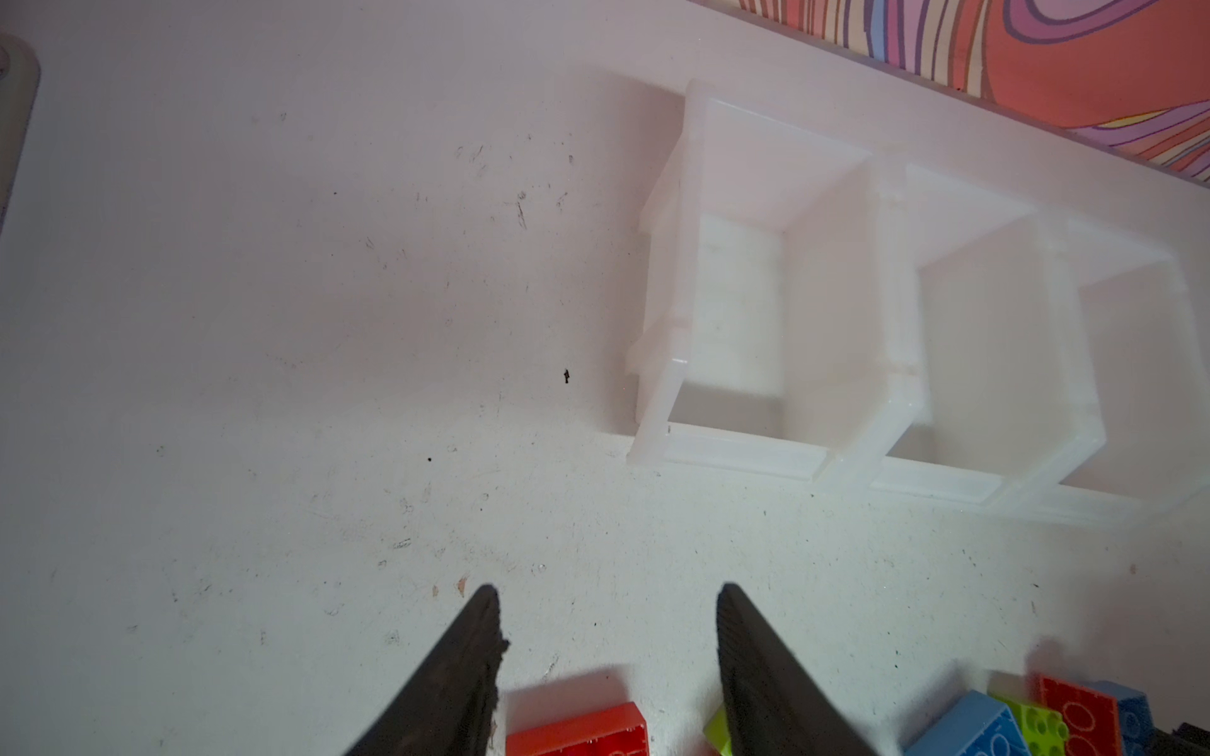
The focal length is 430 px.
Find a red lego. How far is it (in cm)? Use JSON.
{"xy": [607, 733], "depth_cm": 19.4}
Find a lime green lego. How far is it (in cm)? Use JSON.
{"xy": [1040, 722], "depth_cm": 25.3}
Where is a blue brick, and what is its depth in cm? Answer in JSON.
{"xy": [977, 728], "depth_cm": 24.1}
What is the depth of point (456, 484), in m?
0.221
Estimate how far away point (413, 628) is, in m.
0.203
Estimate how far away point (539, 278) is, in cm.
25.7
